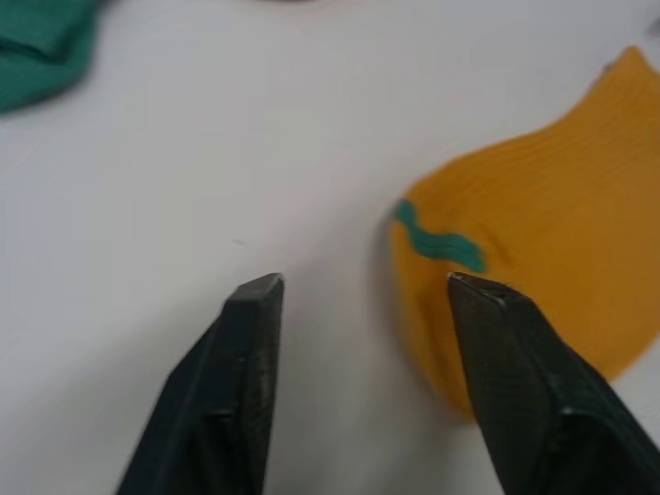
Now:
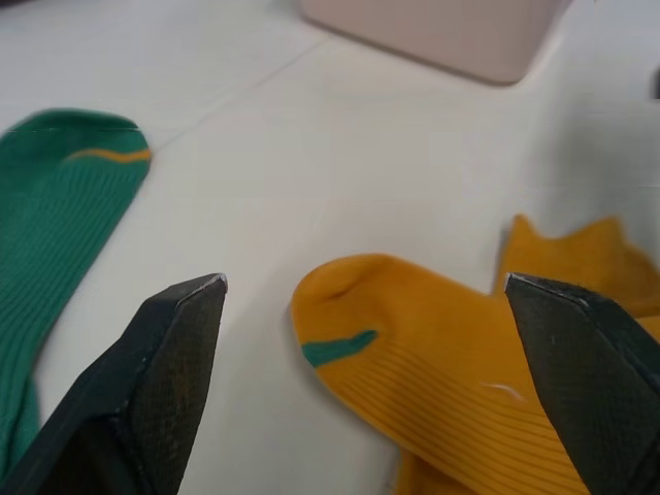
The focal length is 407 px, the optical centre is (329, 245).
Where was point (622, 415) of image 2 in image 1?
on the gripper
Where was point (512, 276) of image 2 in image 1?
on the gripper
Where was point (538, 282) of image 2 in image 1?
on the gripper
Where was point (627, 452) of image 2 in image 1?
on the gripper
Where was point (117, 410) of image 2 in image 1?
on the gripper
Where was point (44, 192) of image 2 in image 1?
out of view
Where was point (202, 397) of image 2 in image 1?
on the gripper
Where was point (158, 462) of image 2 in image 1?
on the gripper
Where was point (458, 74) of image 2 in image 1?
out of view
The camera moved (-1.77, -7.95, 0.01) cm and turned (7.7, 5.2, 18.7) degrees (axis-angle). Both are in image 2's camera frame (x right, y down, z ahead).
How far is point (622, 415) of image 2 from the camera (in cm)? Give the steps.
Match in image 1: it moves with the camera, so can't triangulate
Depth by eye ≈ 6.2 cm
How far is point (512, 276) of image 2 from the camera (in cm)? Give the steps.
Match in image 1: it moves with the camera, so can't triangulate
Depth by eye ≈ 9.8 cm
